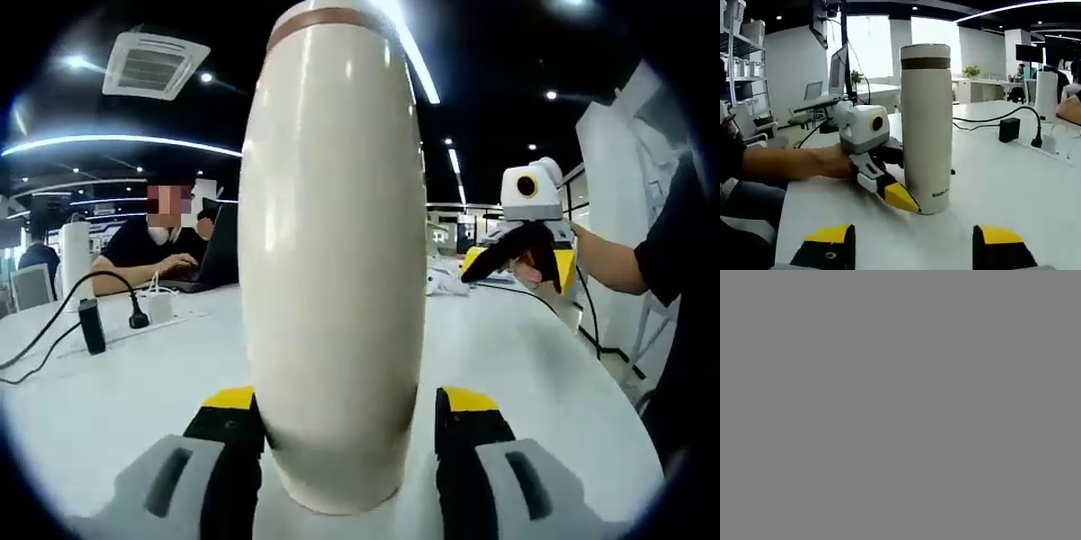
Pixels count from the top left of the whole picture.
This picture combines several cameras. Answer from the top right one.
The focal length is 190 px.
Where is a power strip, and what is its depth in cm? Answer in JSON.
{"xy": [1047, 153], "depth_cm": 39.3}
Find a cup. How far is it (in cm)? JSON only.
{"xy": [926, 126], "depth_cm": 21.4}
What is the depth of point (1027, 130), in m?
0.562
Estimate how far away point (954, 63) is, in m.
5.400
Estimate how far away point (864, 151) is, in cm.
29.0
